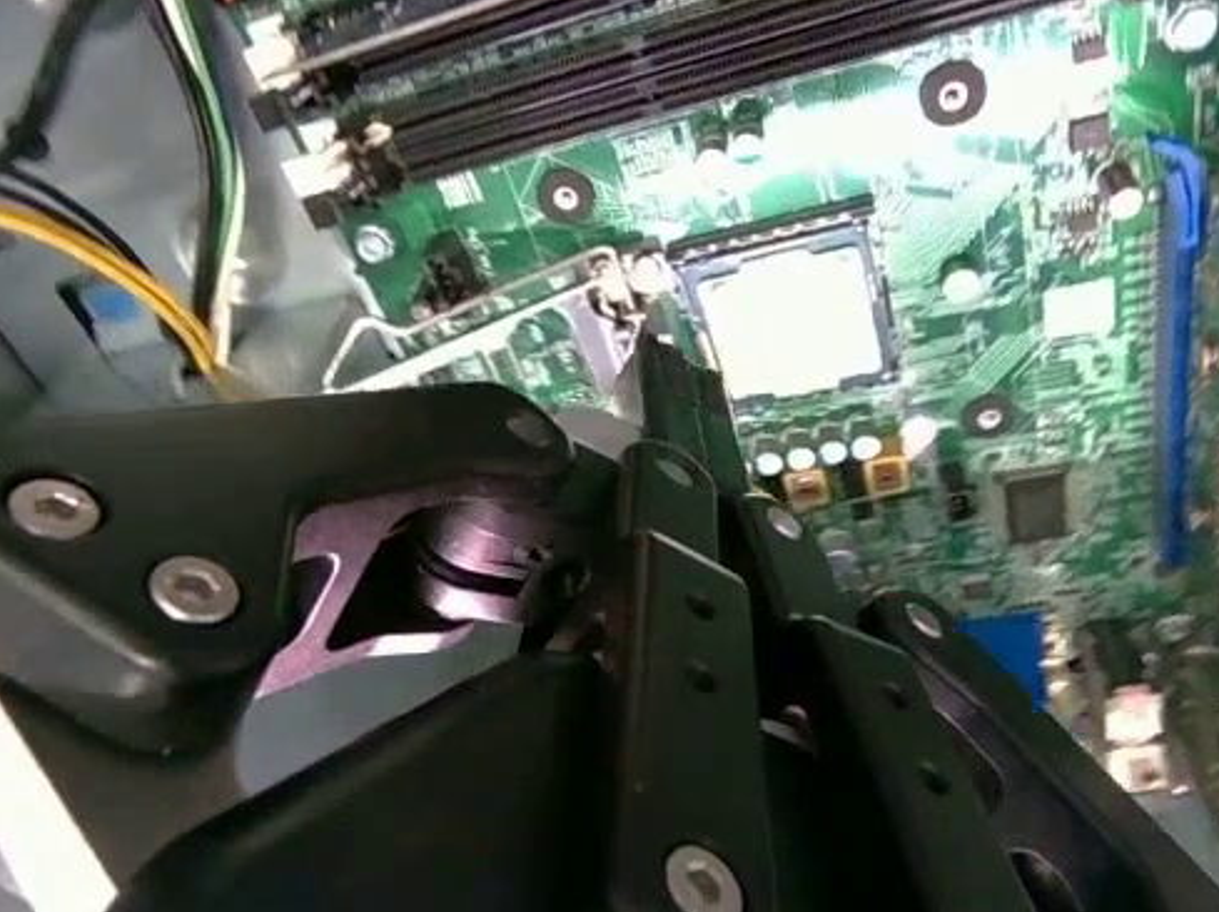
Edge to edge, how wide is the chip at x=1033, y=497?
about 14 mm

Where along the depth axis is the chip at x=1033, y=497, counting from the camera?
about 233 mm

